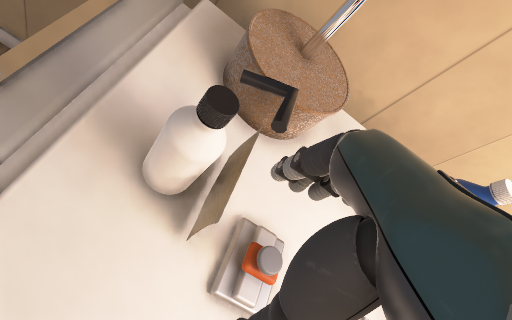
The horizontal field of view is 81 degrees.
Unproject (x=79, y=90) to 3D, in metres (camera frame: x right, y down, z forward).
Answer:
(-0.301, -0.119, 0.514)

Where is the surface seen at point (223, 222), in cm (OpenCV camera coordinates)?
(-5.7, 10.9, 52.5)

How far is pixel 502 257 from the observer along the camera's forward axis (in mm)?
64

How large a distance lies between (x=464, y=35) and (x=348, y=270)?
868 mm

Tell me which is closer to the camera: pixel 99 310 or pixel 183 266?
pixel 99 310

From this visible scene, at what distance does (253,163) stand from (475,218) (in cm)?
54.3

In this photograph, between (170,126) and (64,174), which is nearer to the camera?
(170,126)

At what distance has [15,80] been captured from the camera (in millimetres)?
462

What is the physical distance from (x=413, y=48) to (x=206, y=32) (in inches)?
21.15

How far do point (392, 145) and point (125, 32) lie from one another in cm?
63.3

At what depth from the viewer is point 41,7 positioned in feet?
3.625

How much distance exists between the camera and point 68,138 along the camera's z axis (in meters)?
0.449

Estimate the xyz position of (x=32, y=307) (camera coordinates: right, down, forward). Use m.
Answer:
(-0.261, 0.172, 0.352)

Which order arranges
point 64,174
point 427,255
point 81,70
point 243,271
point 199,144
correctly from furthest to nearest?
point 81,70, point 243,271, point 64,174, point 199,144, point 427,255

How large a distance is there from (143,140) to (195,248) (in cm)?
20.0

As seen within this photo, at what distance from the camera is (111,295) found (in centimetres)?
39.7

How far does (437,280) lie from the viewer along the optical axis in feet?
0.221

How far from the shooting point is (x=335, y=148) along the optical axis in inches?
5.35

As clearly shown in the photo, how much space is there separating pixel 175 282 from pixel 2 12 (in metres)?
1.385

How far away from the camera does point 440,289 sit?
6.6cm

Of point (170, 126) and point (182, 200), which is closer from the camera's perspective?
point (170, 126)

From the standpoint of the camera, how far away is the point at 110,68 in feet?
1.857

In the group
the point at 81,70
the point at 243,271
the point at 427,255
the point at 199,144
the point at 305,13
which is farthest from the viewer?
the point at 305,13
